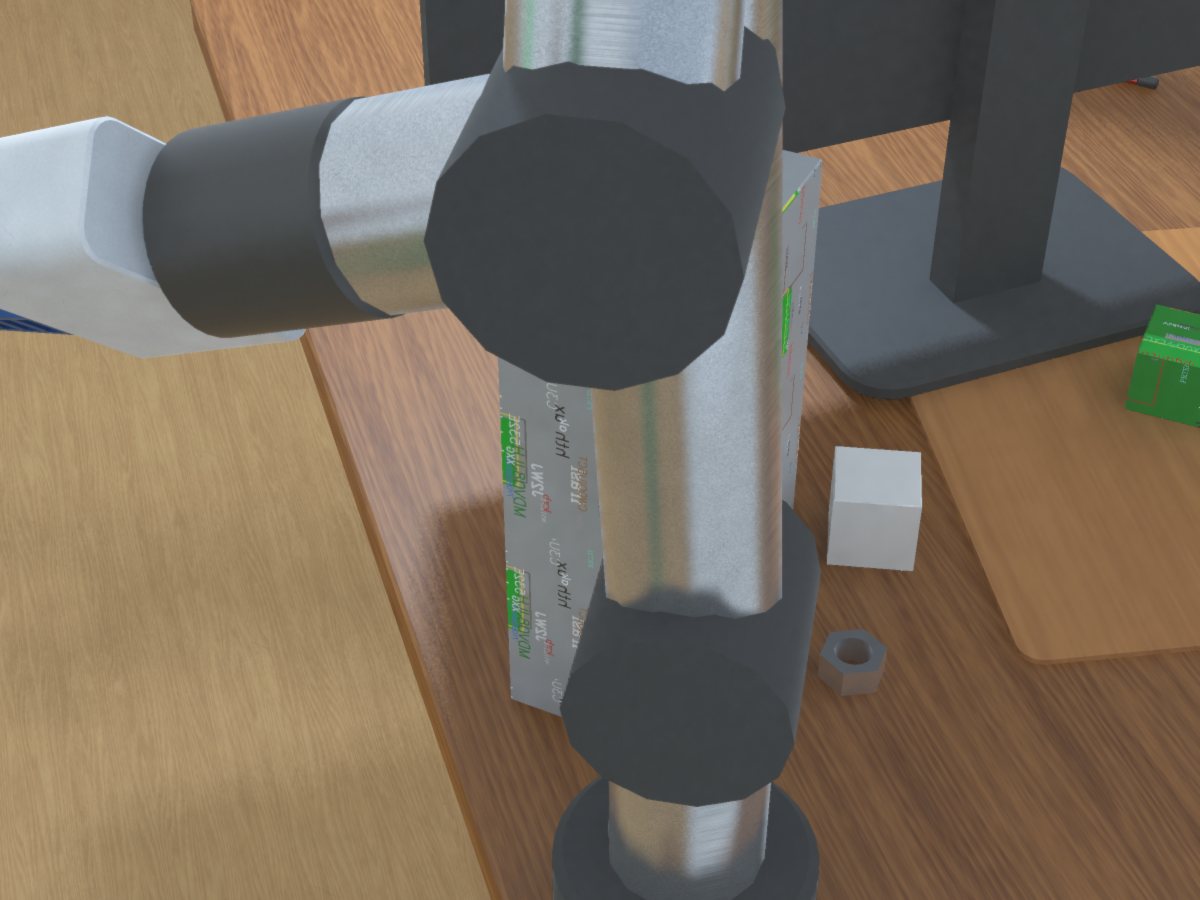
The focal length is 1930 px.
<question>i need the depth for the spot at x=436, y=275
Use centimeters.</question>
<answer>46.0</answer>
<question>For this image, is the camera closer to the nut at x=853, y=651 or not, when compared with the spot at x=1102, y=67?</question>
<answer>Yep.</answer>
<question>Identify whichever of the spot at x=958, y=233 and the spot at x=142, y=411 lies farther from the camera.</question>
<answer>spot at x=142, y=411</answer>
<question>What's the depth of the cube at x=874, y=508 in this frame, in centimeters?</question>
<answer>86.5</answer>
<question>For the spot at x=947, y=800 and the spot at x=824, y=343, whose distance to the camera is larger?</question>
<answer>spot at x=824, y=343</answer>
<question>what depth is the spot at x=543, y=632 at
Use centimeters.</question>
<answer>78.7</answer>
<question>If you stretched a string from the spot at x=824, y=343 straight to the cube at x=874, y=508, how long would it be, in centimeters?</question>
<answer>16.2</answer>
